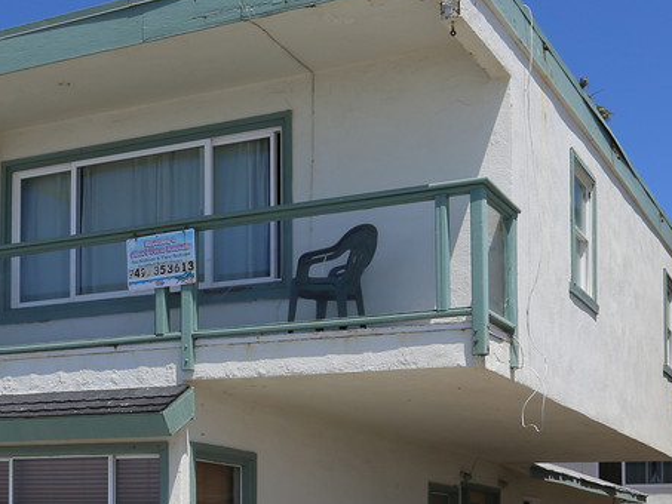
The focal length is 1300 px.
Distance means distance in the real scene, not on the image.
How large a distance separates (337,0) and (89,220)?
3831 mm

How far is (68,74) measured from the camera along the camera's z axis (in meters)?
12.1

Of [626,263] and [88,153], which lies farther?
[626,263]

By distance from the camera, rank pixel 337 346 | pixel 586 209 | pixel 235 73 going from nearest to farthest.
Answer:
pixel 337 346, pixel 235 73, pixel 586 209

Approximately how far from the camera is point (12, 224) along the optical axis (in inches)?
524

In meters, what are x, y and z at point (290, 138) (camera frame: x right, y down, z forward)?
(-0.44, -1.06, 12.30)

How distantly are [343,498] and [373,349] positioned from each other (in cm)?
397

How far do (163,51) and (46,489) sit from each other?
4097 mm

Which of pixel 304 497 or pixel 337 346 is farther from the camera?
pixel 304 497

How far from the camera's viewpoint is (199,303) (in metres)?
11.8

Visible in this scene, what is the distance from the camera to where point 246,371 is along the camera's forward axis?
10.6 metres

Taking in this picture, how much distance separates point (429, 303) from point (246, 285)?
1817 mm

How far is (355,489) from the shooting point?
14.0 meters

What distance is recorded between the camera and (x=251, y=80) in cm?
1242

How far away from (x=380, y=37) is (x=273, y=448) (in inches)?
152

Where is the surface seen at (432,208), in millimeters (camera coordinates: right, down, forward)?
(766, -347, 10716)

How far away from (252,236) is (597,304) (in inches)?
164

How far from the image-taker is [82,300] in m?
12.3

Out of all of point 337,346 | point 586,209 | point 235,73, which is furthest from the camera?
point 586,209

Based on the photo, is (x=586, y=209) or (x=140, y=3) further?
(x=586, y=209)

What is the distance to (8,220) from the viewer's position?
13.3 m

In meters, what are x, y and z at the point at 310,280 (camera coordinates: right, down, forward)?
(-0.21, 0.24, 10.90)

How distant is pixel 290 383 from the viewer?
10.8 metres
